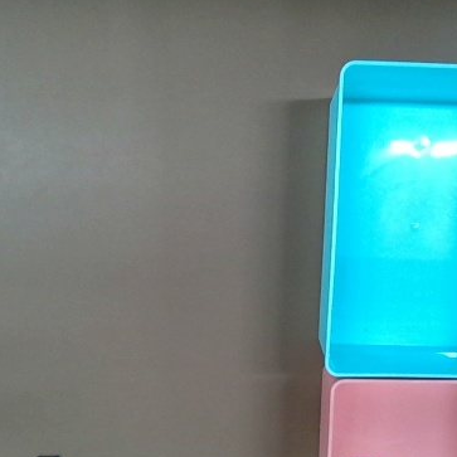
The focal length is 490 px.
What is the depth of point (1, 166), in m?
0.578
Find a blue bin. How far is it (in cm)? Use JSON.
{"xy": [450, 156], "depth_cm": 58.4}
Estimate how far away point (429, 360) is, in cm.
56.6
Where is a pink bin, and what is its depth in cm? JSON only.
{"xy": [456, 447], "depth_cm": 63.2}
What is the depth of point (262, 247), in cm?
59.5
